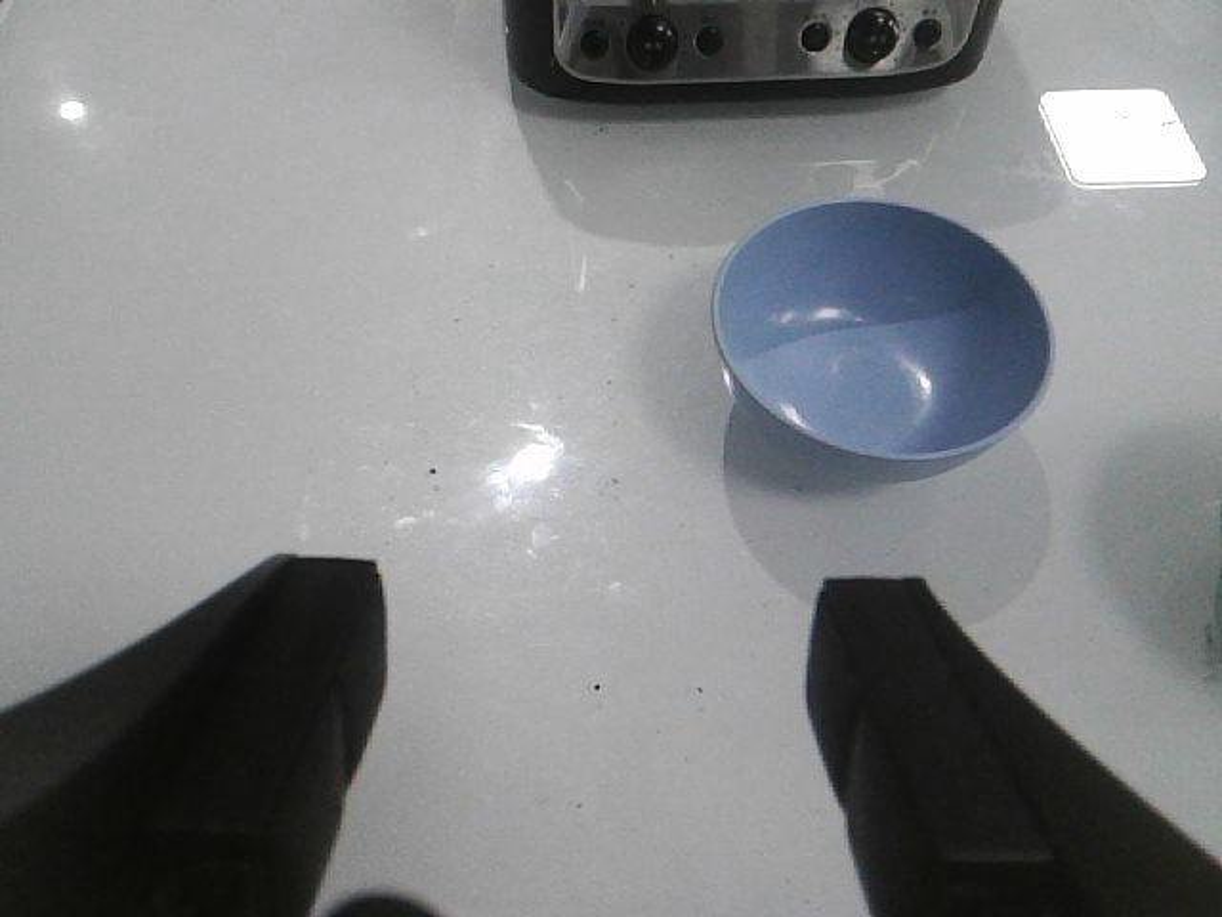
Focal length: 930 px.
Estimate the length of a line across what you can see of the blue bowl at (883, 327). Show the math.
Real size ≈ 13.3 cm
Edge pixels: (713, 297), (1048, 364)
Size in the image = √((1048 - 713)² + (364 - 297)²) = 342 px
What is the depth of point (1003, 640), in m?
0.359
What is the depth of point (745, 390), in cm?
36.5
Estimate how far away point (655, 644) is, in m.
0.358
